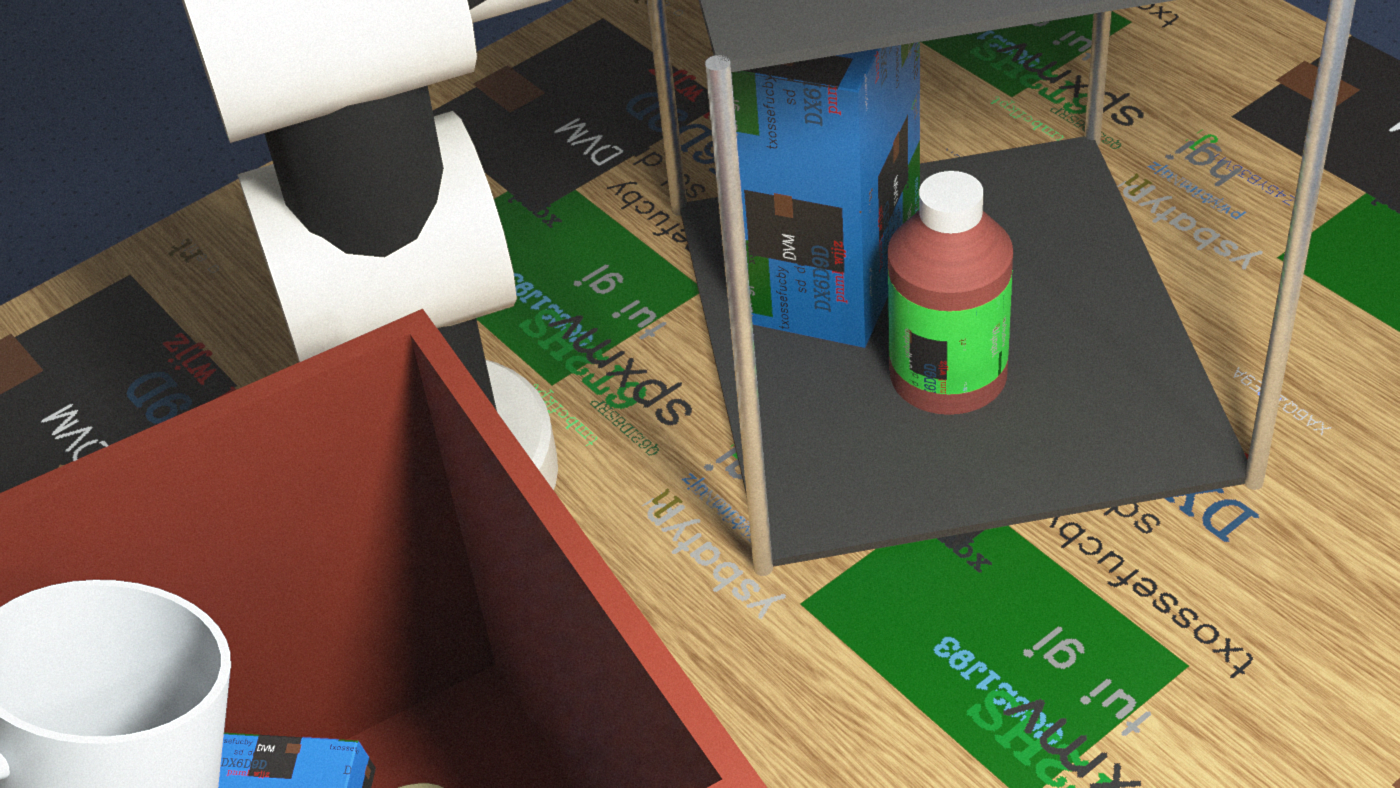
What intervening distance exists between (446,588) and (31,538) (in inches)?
7.75

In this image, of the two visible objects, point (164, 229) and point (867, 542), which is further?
point (164, 229)

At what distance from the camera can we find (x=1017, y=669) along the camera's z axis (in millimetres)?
905

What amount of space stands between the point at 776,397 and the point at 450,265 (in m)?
0.230

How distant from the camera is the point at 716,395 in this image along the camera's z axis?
103.9 centimetres

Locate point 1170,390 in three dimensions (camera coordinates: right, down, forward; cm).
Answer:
(23.9, -0.2, 100.9)

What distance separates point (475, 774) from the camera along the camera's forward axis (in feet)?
2.906

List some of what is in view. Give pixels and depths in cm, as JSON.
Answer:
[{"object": "box", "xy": [827, 185], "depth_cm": 97.3}]

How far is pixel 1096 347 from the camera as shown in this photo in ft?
3.392

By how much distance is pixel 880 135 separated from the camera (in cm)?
98.2

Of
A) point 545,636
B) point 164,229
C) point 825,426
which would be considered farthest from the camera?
point 164,229

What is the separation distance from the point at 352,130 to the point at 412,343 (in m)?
0.090

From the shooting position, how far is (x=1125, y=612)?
0.922 m

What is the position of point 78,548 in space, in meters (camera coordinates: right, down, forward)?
(-0.235, 0.058, 0.751)

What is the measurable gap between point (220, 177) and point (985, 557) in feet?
5.832

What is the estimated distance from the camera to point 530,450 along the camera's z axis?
97.5 centimetres

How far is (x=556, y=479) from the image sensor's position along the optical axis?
100.7 cm

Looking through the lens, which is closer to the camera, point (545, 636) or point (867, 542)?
point (545, 636)
